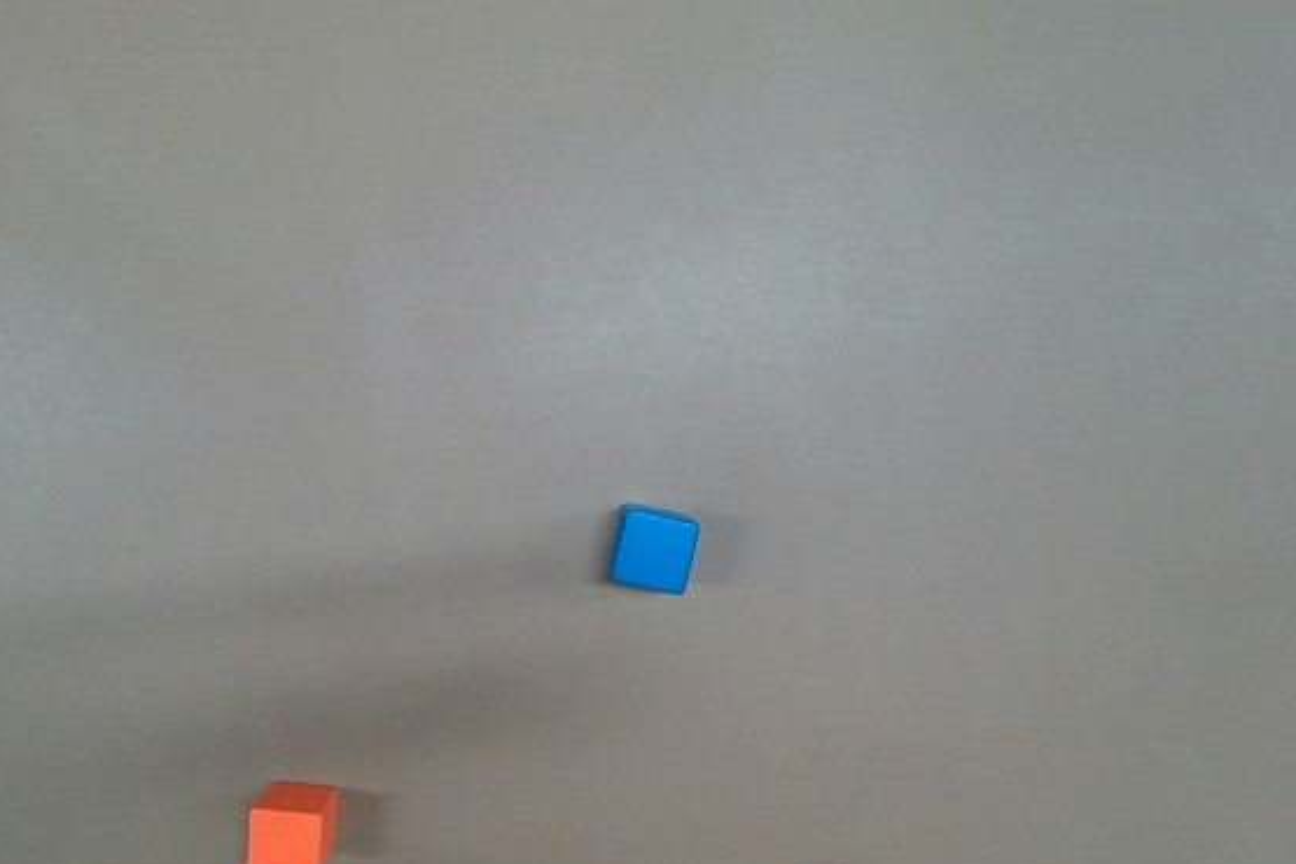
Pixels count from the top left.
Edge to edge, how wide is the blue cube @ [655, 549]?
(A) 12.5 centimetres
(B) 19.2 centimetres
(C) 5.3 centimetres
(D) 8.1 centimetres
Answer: C
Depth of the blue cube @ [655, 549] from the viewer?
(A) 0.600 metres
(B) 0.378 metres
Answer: A
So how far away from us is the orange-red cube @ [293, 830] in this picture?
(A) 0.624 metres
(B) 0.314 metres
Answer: A
